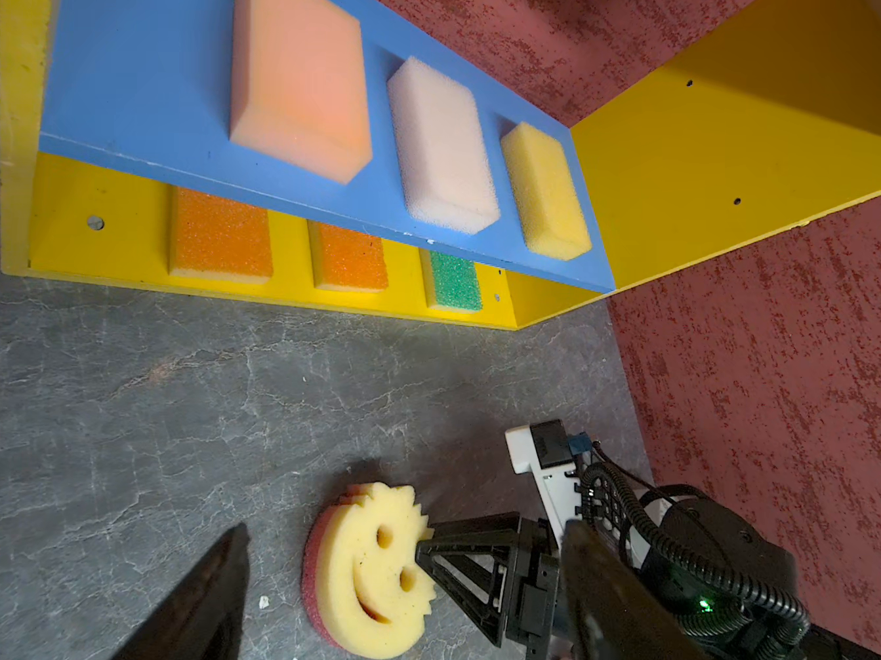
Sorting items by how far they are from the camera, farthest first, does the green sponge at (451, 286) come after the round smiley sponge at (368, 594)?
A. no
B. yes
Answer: A
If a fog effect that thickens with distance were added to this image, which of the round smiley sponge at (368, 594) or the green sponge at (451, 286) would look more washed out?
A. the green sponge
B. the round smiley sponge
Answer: A
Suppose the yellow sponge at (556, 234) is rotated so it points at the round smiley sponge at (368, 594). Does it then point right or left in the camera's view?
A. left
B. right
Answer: A
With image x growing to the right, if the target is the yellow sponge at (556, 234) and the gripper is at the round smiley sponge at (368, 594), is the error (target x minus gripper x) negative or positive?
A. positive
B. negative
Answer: A
